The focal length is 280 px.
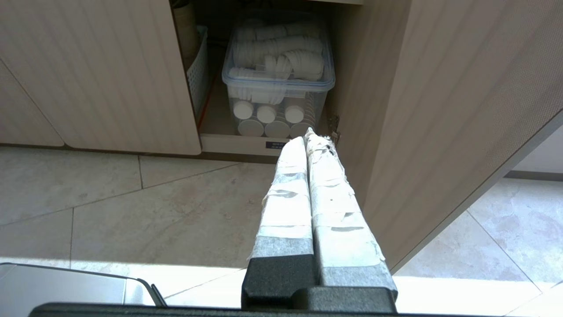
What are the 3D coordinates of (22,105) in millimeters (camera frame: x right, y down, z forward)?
(-703, -145, 746)

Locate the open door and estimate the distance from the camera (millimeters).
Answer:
(440, 109), 359 millimeters

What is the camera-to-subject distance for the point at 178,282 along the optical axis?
68.8 centimetres

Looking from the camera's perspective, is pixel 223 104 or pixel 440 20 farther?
pixel 223 104

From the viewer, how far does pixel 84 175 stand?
34.14 inches

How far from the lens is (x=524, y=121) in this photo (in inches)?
9.57

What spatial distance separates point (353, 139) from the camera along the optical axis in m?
0.671

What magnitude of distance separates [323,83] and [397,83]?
0.957 ft

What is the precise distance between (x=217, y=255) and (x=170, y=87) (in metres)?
0.444

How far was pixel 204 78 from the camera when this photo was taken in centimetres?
96.0

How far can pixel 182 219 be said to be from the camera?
0.800m

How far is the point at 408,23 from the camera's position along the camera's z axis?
0.425 metres

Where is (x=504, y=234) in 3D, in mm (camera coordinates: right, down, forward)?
(661, 222, 836)

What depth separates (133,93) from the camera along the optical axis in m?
0.708

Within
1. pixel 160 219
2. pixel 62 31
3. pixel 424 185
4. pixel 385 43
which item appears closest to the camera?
pixel 424 185

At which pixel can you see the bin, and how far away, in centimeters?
(277, 79), 73.9 centimeters

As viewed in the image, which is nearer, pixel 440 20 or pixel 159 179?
pixel 440 20

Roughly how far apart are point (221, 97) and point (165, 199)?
40.4cm

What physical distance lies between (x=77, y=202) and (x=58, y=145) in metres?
0.211
